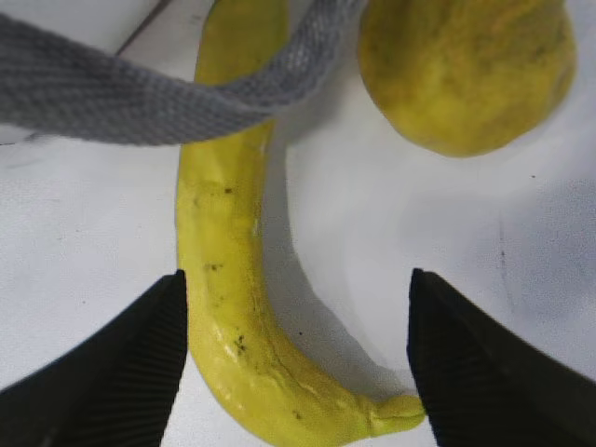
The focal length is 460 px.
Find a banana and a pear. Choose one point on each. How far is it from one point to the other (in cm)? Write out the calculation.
Banana: at (228, 270), depth ≈ 18.2 cm
Pear: at (466, 75), depth ≈ 14.5 cm
Difference across the image ≈ 10.5 cm
Depth difference = 18.2 - 14.5 = 3.7 cm
Distance = sqrt(difference across the image^2 + depth difference^2) = sqrt(10.5^2 + 3.7^2) = 11.1 cm
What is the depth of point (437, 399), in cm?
10.1
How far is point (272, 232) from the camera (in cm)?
21.7
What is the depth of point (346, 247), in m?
0.217
